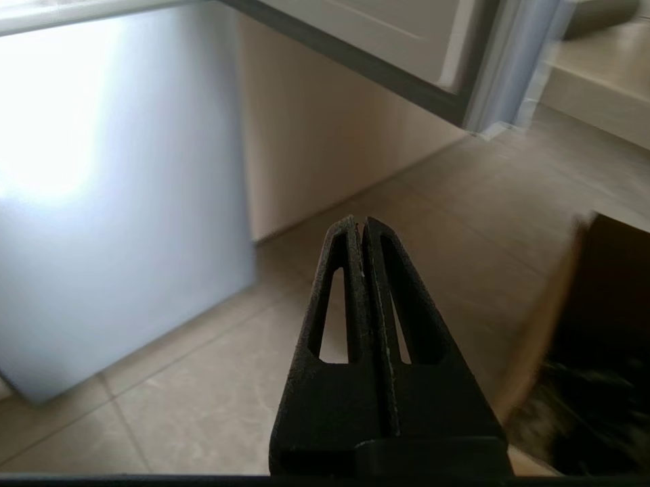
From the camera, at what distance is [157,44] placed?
71.6 cm

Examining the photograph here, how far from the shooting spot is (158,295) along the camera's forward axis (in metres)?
1.030

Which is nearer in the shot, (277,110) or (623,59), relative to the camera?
(623,59)

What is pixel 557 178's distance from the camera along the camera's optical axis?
1813 mm

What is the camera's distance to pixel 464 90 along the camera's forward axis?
41.2cm

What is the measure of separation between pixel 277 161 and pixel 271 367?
1.765 ft

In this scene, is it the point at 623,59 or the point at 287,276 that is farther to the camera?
the point at 287,276

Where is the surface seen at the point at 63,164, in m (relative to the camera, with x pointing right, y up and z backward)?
(-0.432, 0.132, -0.719)

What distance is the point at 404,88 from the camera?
0.461 metres

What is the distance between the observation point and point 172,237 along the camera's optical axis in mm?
965

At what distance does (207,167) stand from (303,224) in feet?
2.005

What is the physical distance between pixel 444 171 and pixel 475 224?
321 mm

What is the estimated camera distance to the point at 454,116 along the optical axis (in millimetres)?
432

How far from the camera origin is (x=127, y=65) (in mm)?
702

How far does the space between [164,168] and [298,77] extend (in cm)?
41.1

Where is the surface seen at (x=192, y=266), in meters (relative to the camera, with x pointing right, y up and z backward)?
(-0.321, -0.055, -1.058)

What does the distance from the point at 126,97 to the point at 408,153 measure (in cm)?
107.9

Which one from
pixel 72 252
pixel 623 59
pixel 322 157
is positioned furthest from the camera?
pixel 322 157

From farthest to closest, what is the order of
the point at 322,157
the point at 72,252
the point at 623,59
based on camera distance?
the point at 322,157 → the point at 72,252 → the point at 623,59

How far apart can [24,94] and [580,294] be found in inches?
49.65

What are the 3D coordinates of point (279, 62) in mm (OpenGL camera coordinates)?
(-105, 412, -997)

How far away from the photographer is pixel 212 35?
77.2 cm

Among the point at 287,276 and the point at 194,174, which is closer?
the point at 194,174
